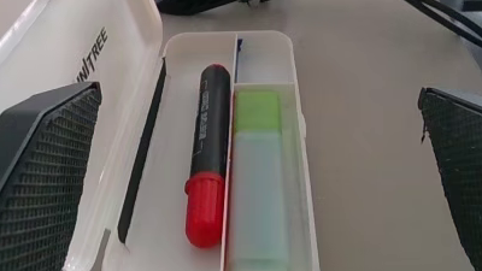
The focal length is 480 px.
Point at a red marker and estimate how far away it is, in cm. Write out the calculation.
Location: (204, 148)
Edges: (191, 155), (227, 157)
Size in pixels = sqrt((227 - 191)**2 + (157 - 155)**2) = 36 px
True size ~ 1.8 cm
Distance = focal length * true size / size in pixels = 480 * 1.8 / 36 = 24.0 cm
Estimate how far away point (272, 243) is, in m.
0.195
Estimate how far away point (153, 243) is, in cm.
20.6
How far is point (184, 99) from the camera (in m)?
0.288
